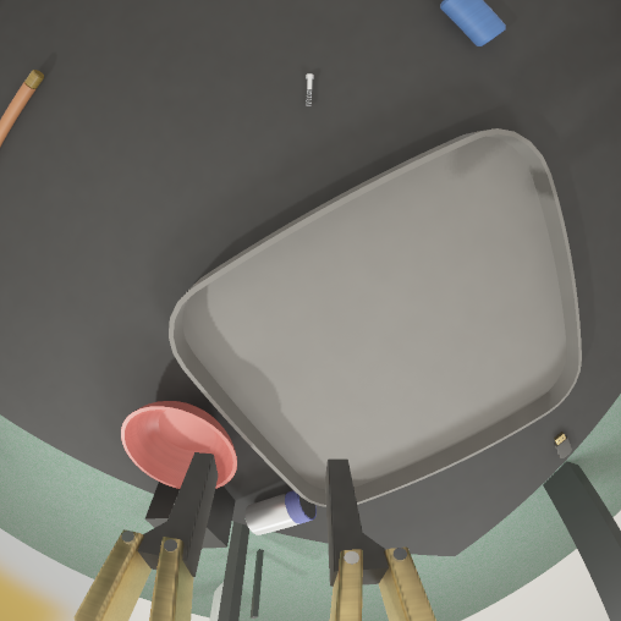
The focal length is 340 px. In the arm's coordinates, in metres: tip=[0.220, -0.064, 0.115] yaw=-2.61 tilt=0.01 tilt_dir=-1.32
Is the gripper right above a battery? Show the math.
Battery: at (279, 512)
Where the gripper would land: (283, 344)
Gap right in the picture ≈ -0.003 m
Gap up in the picture ≈ -0.161 m
Picture right, in the arm's axes = (cos(yaw), sin(yaw)) = (cos(-2.61), sin(-2.61)) = (-0.862, -0.507)
Picture up, in the arm's axes = (-sin(yaw), cos(yaw)) = (0.507, -0.862)
Move = gap right · picture right + gap up · picture up = -0.003 · (-0.862, -0.507) + (-0.161) · (0.507, -0.862) = (-0.079, 0.140) m
New position = tip + move = (0.220, -0.064) + (-0.079, 0.140) = (0.141, 0.076) m
Length of the move = √((-0.079)² + 0.140²) = 0.161 m
Lined up (within 0.02 m)? 0.161 ≥ 0.02, so no
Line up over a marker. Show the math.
Marker: at (7, 121)
Where the gripper would land: (283, 344)
Gap right in the picture ≈ -0.198 m
Gap up in the picture ≈ 0.174 m
Picture right, in the arm's axes = (cos(yaw), sin(yaw)) = (cos(-2.61), sin(-2.61)) = (-0.862, -0.507)
Picture up, in the arm's axes = (-sin(yaw), cos(yaw)) = (0.507, -0.862)
Move = gap right · picture right + gap up · picture up = -0.198 · (-0.862, -0.507) + 0.174 · (0.507, -0.862) = (0.259, -0.050) m
New position = tip + move = (0.220, -0.064) + (0.259, -0.050) = (0.479, -0.114) m
Length of the move = √(0.259² + (-0.050)²) = 0.264 m
Lined up before the move (within 0.02 m)? 0.264 ≥ 0.02, so no
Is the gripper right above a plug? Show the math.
Plug: at (471, 15)
Where the gripper would land: (283, 344)
Gap right in the picture ≈ 0.104 m
Gap up in the picture ≈ 0.221 m
Picture right, in the arm's axes = (cos(yaw), sin(yaw)) = (cos(-2.61), sin(-2.61)) = (-0.862, -0.507)
Picture up, in the arm's axes = (-sin(yaw), cos(yaw)) = (0.507, -0.862)
Move = gap right · picture right + gap up · picture up = 0.104 · (-0.862, -0.507) + 0.221 · (0.507, -0.862) = (0.022, -0.243) m
New position = tip + move = (0.220, -0.064) + (0.022, -0.243) = (0.242, -0.307) m
Length of the move = √(0.022² + (-0.243)²) = 0.244 m
Lined up (within 0.02 m)? 0.244 ≥ 0.02, so no
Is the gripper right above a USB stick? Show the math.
USB stick: at (562, 445)
Where the gripper would land: (283, 344)
Gap right in the picture ≈ 0.300 m
Gap up in the picture ≈ -0.119 m
Picture right, in the arm's axes = (cos(yaw), sin(yaw)) = (cos(-2.61), sin(-2.61)) = (-0.862, -0.507)
Picture up, in the arm's axes = (-sin(yaw), cos(yaw)) = (0.507, -0.862)
Move = gap right · picture right + gap up · picture up = 0.300 · (-0.862, -0.507) + (-0.119) · (0.507, -0.862) = (-0.319, -0.050) m
New position = tip + move = (0.220, -0.064) + (-0.319, -0.050) = (-0.099, -0.114) m
Length of the move = √((-0.319)² + (-0.050)²) = 0.323 m
Lined up (within 0.02 m)? 0.323 ≥ 0.02, so no
